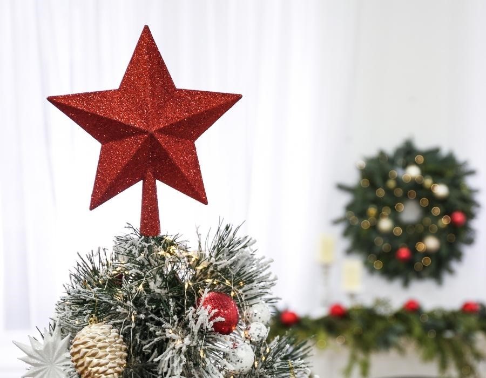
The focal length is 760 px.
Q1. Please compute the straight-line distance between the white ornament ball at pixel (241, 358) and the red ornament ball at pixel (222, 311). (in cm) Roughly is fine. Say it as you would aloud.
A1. seven centimetres

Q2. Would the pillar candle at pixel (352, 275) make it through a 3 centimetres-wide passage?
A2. no

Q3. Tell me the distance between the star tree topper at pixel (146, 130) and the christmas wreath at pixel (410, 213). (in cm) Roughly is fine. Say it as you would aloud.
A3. one hundred eighty-seven centimetres

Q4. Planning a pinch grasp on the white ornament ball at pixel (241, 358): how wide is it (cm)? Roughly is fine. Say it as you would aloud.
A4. four centimetres

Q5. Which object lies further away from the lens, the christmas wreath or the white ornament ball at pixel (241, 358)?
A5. the christmas wreath

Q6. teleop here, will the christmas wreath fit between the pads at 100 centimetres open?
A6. yes

